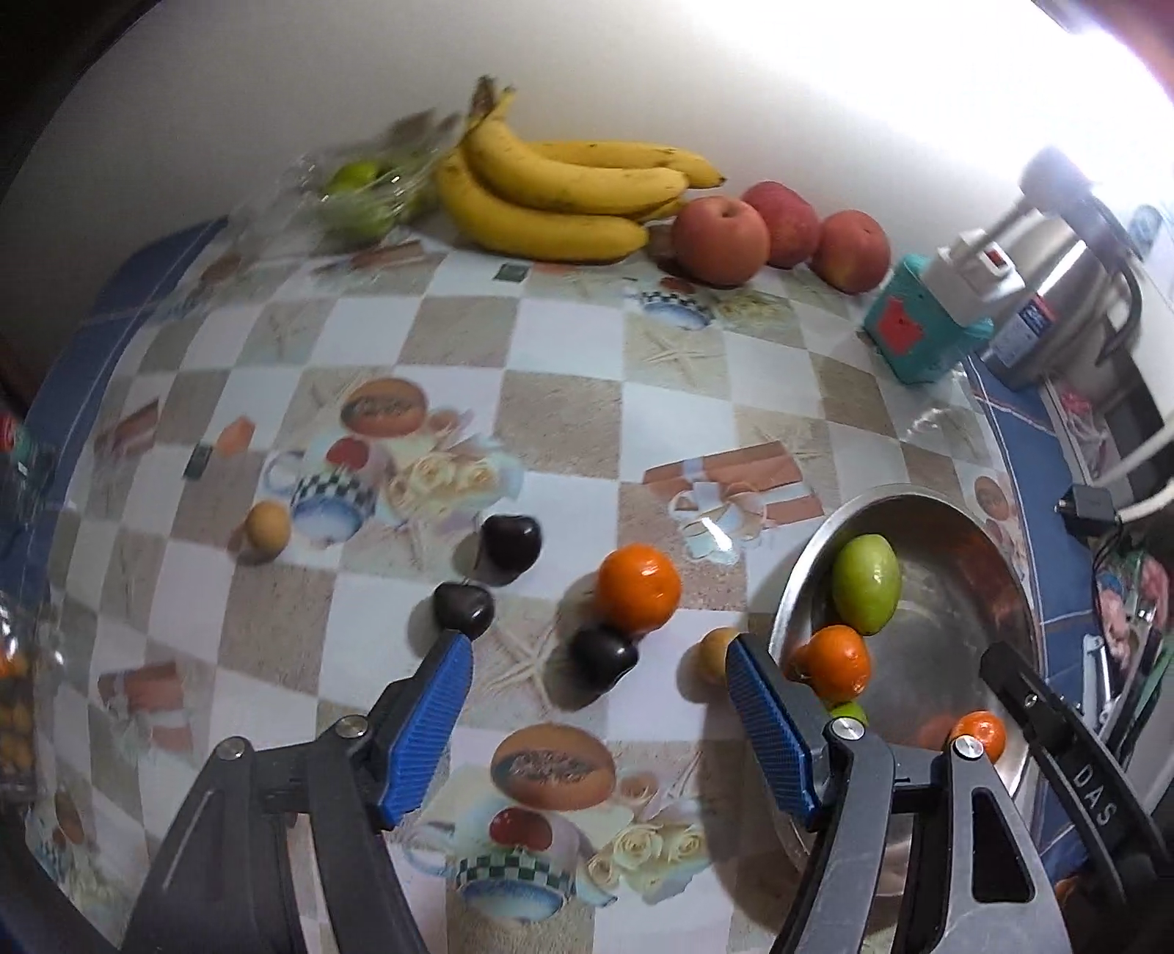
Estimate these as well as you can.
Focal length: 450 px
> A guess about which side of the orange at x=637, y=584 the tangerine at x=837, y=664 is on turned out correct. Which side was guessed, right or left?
right
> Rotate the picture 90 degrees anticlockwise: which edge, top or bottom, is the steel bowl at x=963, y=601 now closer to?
top
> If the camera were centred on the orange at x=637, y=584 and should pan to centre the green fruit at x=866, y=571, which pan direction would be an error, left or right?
left
